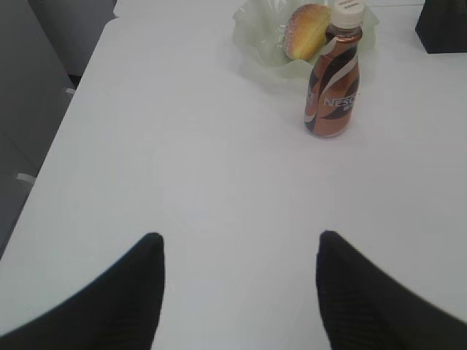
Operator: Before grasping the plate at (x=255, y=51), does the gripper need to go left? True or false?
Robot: false
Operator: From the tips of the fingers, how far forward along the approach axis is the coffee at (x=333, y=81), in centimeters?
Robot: I'd say 30.6 centimeters.
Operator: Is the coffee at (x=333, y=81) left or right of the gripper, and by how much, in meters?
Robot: About 0.106 meters to the right.
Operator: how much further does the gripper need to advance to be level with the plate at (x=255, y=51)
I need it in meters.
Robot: 0.447 meters ahead.
